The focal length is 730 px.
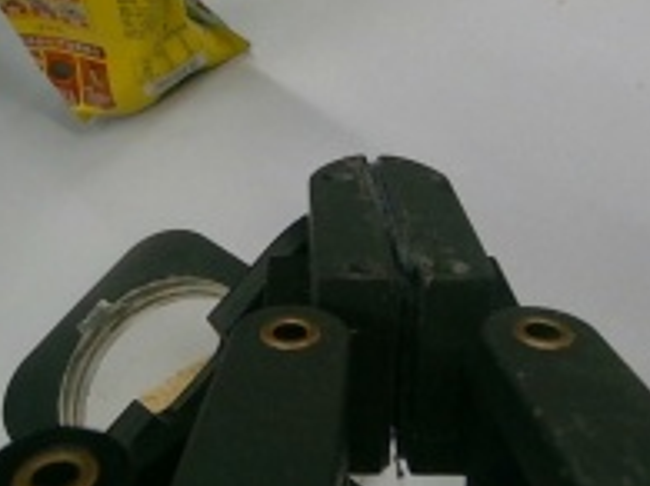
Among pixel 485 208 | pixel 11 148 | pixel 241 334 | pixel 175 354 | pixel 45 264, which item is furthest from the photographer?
pixel 11 148

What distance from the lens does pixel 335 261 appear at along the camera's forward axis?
0.085 meters

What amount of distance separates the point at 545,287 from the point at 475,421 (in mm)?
195

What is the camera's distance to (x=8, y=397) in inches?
7.66

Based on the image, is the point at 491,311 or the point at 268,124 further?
the point at 268,124

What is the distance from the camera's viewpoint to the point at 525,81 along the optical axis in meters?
0.316

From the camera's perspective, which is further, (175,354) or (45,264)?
(45,264)

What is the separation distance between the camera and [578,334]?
73mm

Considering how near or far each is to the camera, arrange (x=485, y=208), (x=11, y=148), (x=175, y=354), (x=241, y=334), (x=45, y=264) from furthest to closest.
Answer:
(x=11, y=148), (x=45, y=264), (x=485, y=208), (x=175, y=354), (x=241, y=334)

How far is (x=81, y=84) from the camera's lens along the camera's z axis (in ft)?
1.120

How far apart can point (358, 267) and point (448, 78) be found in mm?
262

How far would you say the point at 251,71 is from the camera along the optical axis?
362 millimetres

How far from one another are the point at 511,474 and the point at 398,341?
20 millimetres

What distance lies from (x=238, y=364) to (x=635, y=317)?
215 millimetres

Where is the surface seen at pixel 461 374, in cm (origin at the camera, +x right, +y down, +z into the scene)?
(1.5, 1.4, 8.2)

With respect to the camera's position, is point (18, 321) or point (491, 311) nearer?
point (491, 311)

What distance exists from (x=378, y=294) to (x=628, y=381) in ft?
0.089

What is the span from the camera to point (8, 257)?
13.14 inches

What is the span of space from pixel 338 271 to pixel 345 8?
1.029 feet

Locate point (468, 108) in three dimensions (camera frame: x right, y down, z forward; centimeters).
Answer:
(6.3, -6.0, 31.6)

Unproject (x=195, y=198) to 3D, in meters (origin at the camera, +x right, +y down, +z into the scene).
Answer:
(-0.059, -0.021, 0.327)

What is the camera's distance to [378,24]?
0.358 m

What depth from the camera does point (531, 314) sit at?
0.251ft
